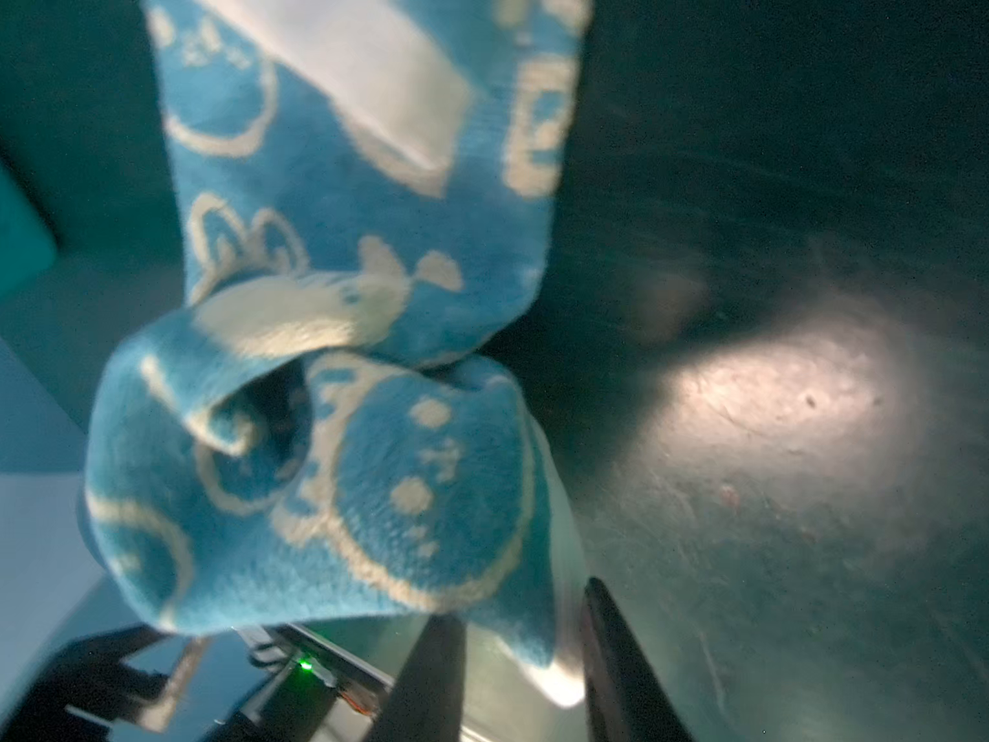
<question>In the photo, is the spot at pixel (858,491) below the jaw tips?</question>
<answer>No.</answer>
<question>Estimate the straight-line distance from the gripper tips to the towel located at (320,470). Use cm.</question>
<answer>Estimated at 4.9 centimetres.</answer>
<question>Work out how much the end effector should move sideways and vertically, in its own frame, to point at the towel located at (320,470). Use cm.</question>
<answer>It's 3.7 centimetres to the left and 3.2 centimetres up.</answer>
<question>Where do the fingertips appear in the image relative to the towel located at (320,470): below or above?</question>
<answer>The fingertips appear below the towel located at (320,470) in the image.</answer>
